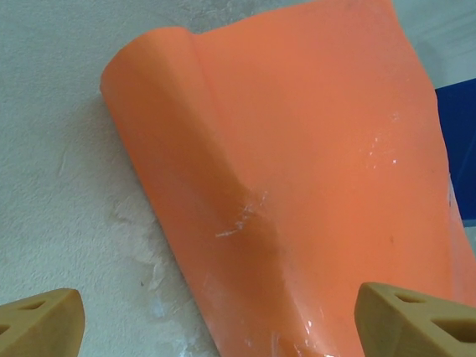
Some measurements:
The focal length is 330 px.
What distance along the pointing axis separates the jaws from the paper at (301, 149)?
(A) 1.2 inches
(B) 0.8 inches
(C) 0.5 inches
(D) 1.9 inches
D
Estimate the distance from the camera to the blue tape dispenser.
(A) 9.1 inches
(B) 6.3 inches
(C) 18.7 inches
(D) 13.0 inches
D
What's the sideways correction so the jaws line up with the paper?
(A) left: 1.3 inches
(B) right: 1.3 inches
B
The blue tape dispenser, relative to the gripper: left side or right side?
(A) left
(B) right
B
How big a vertical shift, in the gripper's frame, aims the gripper at the paper?
(A) down: 1.1 inches
(B) up: 1.1 inches
B
